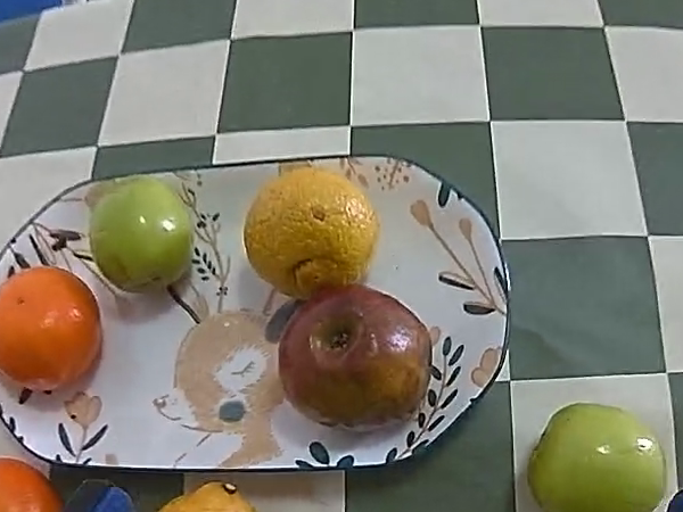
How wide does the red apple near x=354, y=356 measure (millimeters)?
The span of the red apple near x=354, y=356 from edge to edge is 61 mm.

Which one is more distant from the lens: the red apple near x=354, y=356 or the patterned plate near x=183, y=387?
Measured from the camera, the farther of the red apple near x=354, y=356 and the patterned plate near x=183, y=387 is the patterned plate.

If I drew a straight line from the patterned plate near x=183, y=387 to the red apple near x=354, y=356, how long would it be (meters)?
Between the patterned plate near x=183, y=387 and the red apple near x=354, y=356, the distance is 0.106 m.

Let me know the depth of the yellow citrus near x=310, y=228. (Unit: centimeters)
The z-distance from the camera to the yellow citrus near x=310, y=228 is 29.1 cm.

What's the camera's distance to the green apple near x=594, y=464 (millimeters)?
From the viewpoint of this photo, the green apple near x=594, y=464 is 268 mm away.

